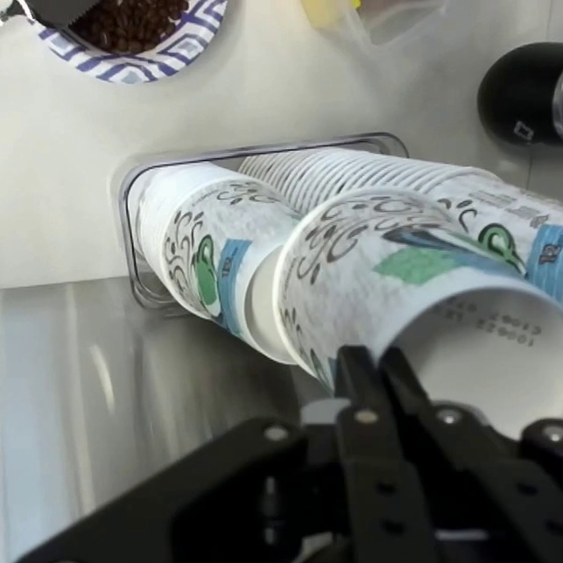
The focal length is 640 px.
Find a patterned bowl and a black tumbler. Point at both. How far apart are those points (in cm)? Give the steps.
Patterned bowl: at (154, 64), depth: about 46.2 cm
Black tumbler: at (559, 88), depth: about 50.3 cm
Offset in the image plane: about 31.1 cm
Depth offset = 50.3 - 46.2 = 4.1 cm
Straight-line distance = sqrt(offset in the image plane^2 + depth offset^2) = sqrt(31.1^2 + 4.1^2) = 31.4 cm
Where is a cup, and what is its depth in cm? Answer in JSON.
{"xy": [388, 283], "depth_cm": 17.3}
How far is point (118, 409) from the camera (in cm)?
33.9
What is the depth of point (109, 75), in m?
0.453
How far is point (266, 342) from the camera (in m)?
0.282
